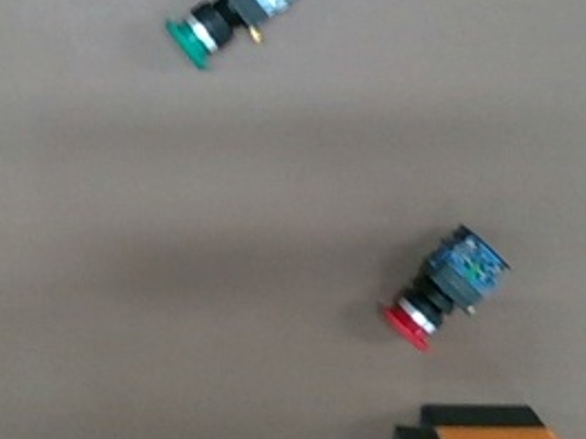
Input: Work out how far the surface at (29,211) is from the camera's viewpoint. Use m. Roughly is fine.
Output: 0.54 m
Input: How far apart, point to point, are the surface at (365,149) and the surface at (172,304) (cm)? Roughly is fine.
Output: 16 cm
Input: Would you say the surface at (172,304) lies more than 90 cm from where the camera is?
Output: no
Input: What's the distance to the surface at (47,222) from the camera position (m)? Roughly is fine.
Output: 0.55 m
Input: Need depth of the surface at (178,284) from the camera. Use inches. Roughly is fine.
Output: 22 in
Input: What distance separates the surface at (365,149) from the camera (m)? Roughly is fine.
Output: 0.55 m
